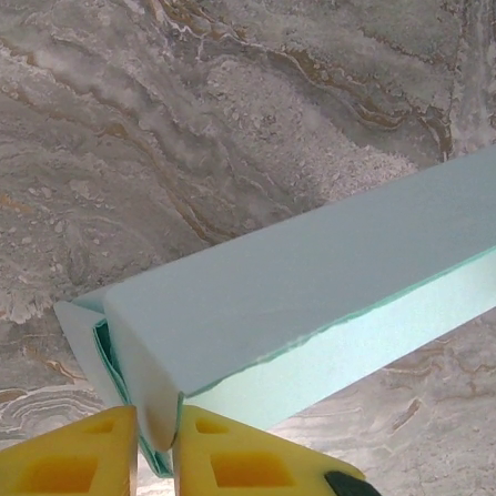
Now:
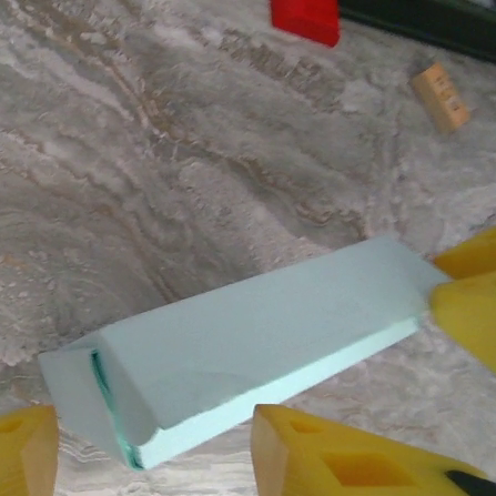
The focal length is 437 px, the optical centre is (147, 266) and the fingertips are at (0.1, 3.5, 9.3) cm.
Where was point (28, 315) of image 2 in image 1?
[34, 264]
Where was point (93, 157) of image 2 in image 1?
[98, 65]
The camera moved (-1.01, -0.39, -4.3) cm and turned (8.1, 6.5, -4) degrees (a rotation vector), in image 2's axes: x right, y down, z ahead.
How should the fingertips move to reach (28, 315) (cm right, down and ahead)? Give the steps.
Same point in image 1: (34, 264)
Lens distortion: small
With the camera's turn undone = (34, 264) rotated by (-8.1, -6.5, 4) degrees = (-24, 317)
Disparity in x = -24 − 28 = -52 px
Pixels from centre = -24 − 147 = -171 px
Depth = (focal length × move right − pixels from centre × move ahead) ÷ disparity = (437 × (-1.01) − (-171) × (-4.3)) ÷ (-52) = (-441.37 − 735.3) ÷ (-52) = -1176.67 ÷ (-52) = 22.6 cm
Right of the camera = (x − centre x) × depth ÷ focal length = (28 − 147) × 22.6 ÷ 437 = -6.2 cm
Down from the camera = (y − centre y) × depth ÷ focal length = (315 − 266) × 22.6 ÷ 437 = 2.5 cm
Offset = (right, down, depth) − fingertips = (-6.2, 2.5, 22.6) − (0.1, 3.5, 9.3) = (-6.3, -1.0, 13.3) cm
Between the fingers? no
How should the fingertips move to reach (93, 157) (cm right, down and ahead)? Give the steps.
Same point in image 1: (98, 65)
Lens distortion: small
With the camera's turn undone = (98, 65) rotated by (-8.1, -6.5, 4) degrees = (63, 129)
Disparity in x = 63 − 93 = -30 px
Pixels from centre = 63 − 147 = -84 px
Depth = (focal length × move right − pixels from centre × move ahead) ÷ disparity = (437 × (-1.01) − (-84) × (-4.3)) ÷ (-30) = (-441.37 − 361.2) ÷ (-30) = -802.57 ÷ (-30) = 26.8 cm
Right of the camera = (x − centre x) × depth ÷ focal length = (93 − 147) × 26.8 ÷ 437 = -3.3 cm
Down from the camera = (y − centre y) × depth ÷ focal length = (157 − 266) × 26.8 ÷ 437 = -6.7 cm
Offset = (right, down, depth) − fingertips = (-3.3, -6.7, 26.8) − (0.1, 3.5, 9.3) = (-3.4, -10.2, 17.5) cm
Between the fingers? no
